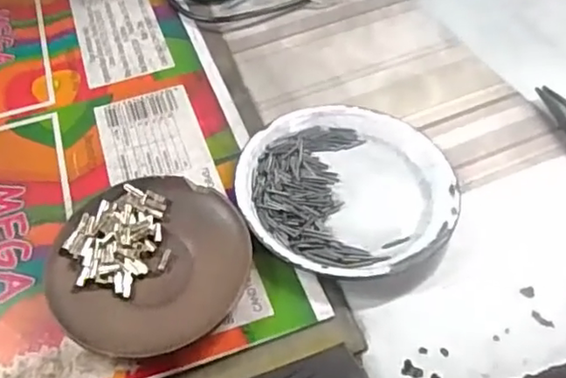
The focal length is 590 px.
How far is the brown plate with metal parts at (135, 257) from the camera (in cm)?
34.7
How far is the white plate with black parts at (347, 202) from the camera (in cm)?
37.9
